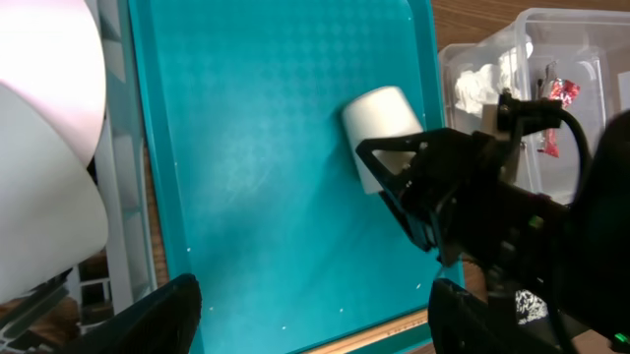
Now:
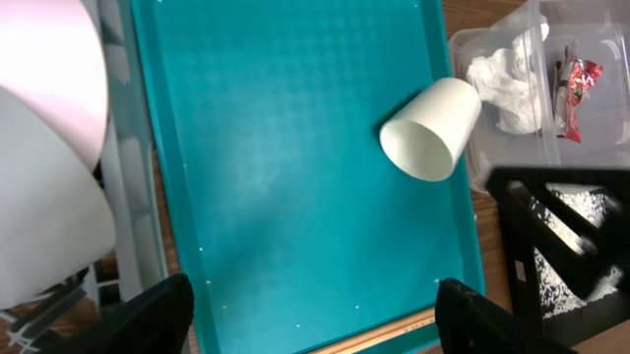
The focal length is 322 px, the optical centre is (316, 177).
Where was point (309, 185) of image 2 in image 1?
[299, 188]
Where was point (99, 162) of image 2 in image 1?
[94, 158]
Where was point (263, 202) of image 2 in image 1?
[253, 203]
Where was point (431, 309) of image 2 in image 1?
[418, 312]
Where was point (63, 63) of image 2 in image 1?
[62, 57]
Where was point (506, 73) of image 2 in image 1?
[492, 88]
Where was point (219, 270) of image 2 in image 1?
[205, 271]
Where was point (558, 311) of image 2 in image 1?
[532, 317]
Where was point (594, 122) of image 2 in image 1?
[570, 138]
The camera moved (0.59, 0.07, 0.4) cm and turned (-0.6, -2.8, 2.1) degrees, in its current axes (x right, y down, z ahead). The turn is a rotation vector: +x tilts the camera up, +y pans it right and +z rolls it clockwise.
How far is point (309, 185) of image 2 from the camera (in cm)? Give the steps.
Match in image 1: (299, 188)
Lens distortion: small
Corrected for the turn = (299, 188) rotated by (0.6, 2.8, -2.1) degrees = (315, 185)
Disparity in x = 315 - 309 = 6 px, too small to triangulate
Depth by eye ≈ 31.2 cm
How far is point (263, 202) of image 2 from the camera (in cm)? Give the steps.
Match in image 1: (253, 203)
Lens distortion: small
Corrected for the turn = (253, 203) rotated by (0.6, 2.8, -2.1) degrees = (270, 201)
Disparity in x = 270 - 263 = 7 px, too small to triangulate
Depth by eye ≈ 29.8 cm
